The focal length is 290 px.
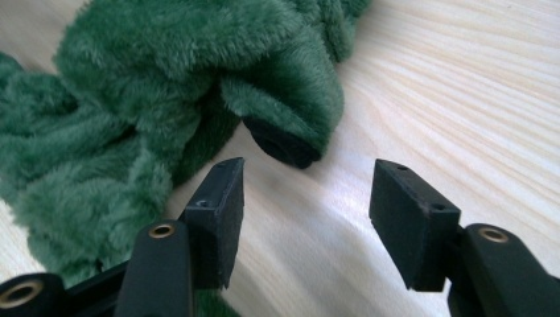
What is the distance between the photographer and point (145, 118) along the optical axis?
4.40 inches

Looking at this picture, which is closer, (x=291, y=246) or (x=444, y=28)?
(x=291, y=246)

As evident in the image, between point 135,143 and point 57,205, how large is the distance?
0.123 feet

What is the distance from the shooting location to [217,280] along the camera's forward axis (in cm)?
6.8

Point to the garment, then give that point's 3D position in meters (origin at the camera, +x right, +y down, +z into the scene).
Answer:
[152,79], at (-0.047, -0.029, 0.106)

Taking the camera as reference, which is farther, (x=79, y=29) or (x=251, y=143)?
(x=251, y=143)

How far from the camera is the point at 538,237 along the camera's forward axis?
0.390 ft

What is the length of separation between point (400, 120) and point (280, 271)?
98mm

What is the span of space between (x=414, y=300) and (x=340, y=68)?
12.7cm

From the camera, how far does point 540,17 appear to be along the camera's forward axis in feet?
0.59

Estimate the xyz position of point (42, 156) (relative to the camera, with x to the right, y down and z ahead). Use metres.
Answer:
(-0.095, -0.001, 0.114)

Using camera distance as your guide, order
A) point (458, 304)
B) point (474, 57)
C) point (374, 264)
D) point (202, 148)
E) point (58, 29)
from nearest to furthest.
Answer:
point (458, 304) < point (374, 264) < point (202, 148) < point (474, 57) < point (58, 29)

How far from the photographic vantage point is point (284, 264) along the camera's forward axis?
0.12 metres

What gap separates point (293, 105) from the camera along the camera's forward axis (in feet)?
0.38

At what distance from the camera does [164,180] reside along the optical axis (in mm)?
114

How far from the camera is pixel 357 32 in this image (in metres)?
0.19

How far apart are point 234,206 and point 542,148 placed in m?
0.15

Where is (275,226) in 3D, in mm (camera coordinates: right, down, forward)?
(-2, 31, 129)
